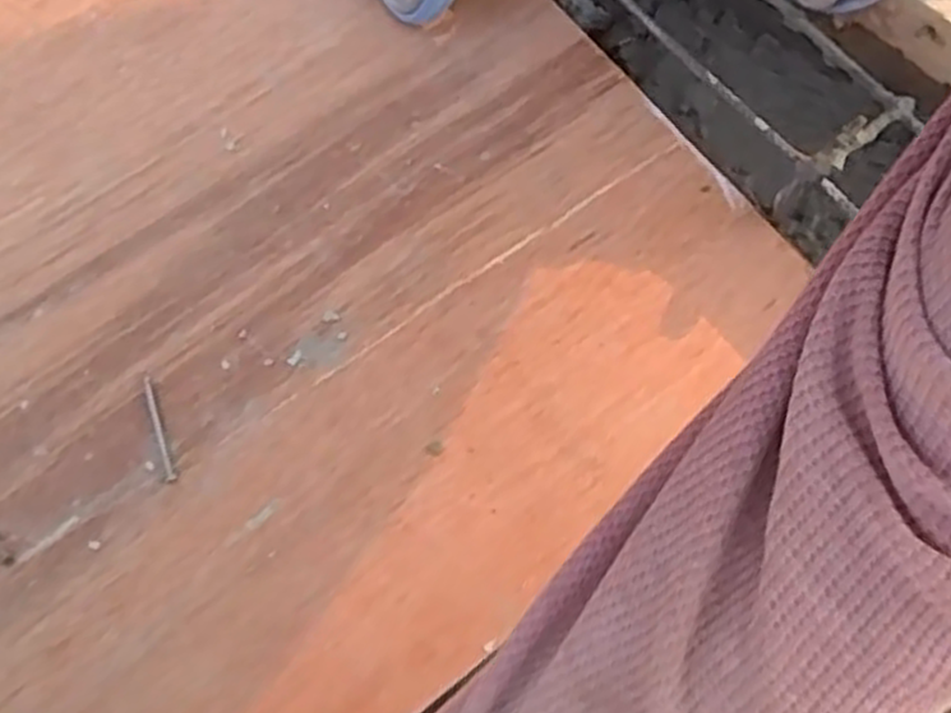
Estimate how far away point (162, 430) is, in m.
0.429
